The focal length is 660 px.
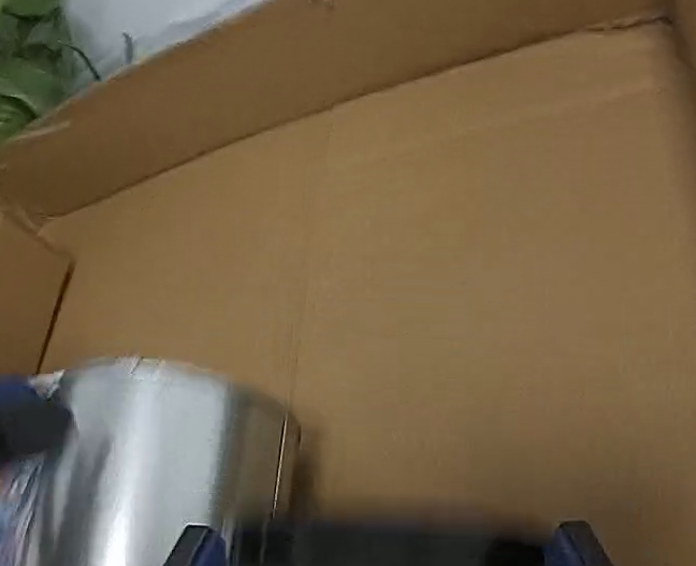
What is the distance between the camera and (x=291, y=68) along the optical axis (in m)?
0.322

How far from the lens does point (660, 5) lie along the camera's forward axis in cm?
25.3

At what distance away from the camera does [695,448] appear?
0.163 metres

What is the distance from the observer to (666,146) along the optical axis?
219 millimetres

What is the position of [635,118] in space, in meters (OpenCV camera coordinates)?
(0.110, -0.066, 0.233)

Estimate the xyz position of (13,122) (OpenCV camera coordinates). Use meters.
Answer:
(-0.277, -0.138, 0.485)

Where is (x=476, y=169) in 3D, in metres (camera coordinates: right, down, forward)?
(0.051, -0.046, 0.257)

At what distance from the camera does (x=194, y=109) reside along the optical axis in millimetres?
352

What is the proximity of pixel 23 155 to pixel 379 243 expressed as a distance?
28.1 cm

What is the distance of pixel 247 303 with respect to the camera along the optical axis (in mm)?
285

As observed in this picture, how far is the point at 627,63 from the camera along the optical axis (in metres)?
0.250

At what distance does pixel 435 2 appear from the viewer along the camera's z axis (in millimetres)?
278

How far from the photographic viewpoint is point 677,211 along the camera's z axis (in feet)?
0.671
